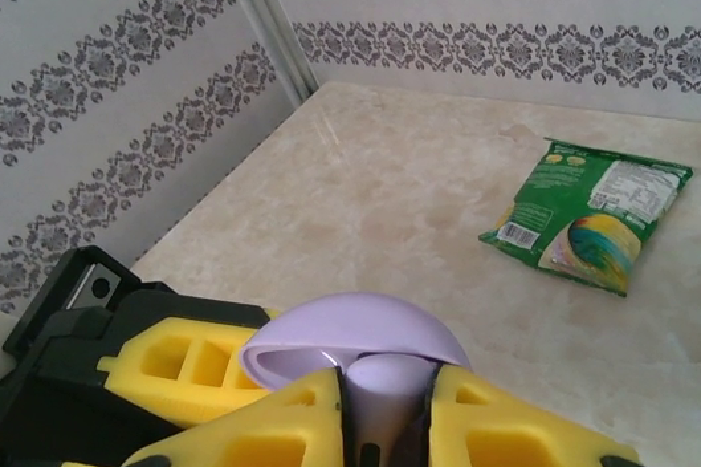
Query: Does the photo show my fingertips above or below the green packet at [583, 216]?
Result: below
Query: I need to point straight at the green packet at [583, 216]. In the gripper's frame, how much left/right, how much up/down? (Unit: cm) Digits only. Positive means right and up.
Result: (17.3, -13.4)
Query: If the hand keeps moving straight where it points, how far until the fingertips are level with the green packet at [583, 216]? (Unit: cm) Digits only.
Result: 33.0
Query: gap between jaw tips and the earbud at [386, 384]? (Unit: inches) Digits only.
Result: 0.5
